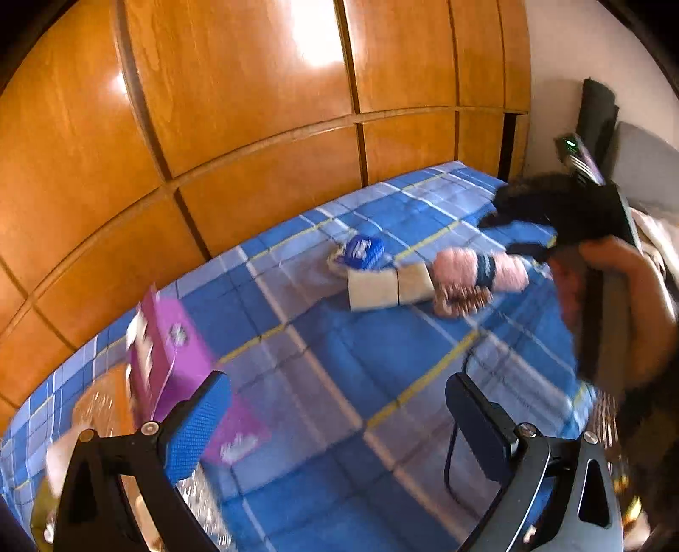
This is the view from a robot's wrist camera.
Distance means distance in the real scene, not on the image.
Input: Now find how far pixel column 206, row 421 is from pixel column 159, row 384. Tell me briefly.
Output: My estimate is 2.6 inches.
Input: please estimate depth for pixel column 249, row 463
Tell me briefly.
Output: It's roughly 7.9 inches from the lens.
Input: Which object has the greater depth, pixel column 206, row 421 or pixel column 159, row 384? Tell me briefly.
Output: Pixel column 159, row 384 lies farther out.
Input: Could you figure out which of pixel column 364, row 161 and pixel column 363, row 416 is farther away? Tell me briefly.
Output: Pixel column 364, row 161, it's more distant.
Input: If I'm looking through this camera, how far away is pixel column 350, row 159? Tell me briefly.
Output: Roughly 20.1 inches.
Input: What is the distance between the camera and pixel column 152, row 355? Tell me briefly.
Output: Maybe 5.2 inches.
